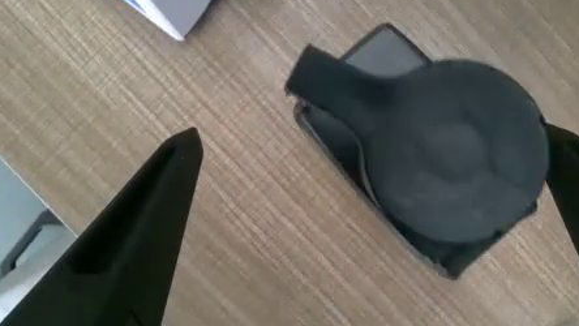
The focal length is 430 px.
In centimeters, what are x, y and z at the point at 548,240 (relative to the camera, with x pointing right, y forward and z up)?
(11.9, 18.4, -3.6)

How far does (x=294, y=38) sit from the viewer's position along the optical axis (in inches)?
7.84

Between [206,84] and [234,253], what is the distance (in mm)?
81

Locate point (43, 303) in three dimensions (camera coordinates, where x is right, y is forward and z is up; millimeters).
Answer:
(-39, 72, -23)

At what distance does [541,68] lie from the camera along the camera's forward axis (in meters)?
0.185

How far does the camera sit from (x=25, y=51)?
215 mm

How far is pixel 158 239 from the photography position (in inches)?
3.68

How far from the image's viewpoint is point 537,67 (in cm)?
18.5

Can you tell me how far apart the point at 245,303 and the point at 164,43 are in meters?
0.128

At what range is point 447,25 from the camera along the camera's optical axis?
0.625 ft

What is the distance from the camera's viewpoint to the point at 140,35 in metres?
0.208

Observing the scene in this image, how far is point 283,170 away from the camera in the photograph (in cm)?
19.9

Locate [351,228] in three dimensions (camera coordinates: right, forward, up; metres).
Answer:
(0.029, 0.195, -0.030)

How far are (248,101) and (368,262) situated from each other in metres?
0.094

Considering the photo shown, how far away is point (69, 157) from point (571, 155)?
20.8 cm

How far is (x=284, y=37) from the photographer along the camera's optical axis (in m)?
0.200

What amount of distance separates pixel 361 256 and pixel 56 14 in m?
0.185

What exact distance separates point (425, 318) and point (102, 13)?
210 millimetres
